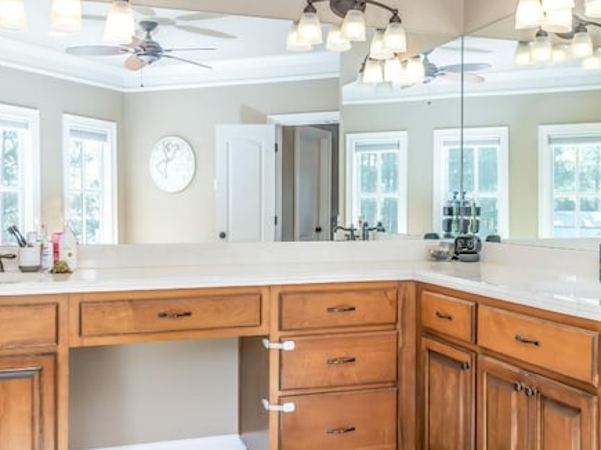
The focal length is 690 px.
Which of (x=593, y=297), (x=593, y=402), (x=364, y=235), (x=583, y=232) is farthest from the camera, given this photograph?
(x=364, y=235)

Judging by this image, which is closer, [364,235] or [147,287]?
[147,287]

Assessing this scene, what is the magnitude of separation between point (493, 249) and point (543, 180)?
1.46ft

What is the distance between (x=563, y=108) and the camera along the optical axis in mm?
2761

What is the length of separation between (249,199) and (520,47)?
1.37 meters

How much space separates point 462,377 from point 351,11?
165 cm

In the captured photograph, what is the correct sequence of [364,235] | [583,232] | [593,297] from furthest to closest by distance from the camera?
[364,235] → [583,232] → [593,297]

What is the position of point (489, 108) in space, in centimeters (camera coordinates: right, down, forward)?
(89, -55, 320)

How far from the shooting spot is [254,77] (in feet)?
10.2

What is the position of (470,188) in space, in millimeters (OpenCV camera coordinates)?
(815, -176, 3273)

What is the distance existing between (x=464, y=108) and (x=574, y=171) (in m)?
0.78

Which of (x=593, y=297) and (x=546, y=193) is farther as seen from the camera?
(x=546, y=193)

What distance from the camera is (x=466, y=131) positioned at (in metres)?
3.32

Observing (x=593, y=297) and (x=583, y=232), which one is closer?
(x=593, y=297)

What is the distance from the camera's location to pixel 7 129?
109 inches

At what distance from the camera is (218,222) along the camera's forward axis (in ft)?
10.0

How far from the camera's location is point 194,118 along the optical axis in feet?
9.94

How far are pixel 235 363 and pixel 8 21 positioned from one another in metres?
1.70

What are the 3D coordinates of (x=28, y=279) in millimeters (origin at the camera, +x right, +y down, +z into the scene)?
(-1016, 203, 2579)

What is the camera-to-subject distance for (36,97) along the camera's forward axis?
283cm

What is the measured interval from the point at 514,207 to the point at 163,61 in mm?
1668

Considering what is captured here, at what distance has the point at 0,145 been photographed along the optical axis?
9.06ft

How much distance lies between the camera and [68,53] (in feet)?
9.34
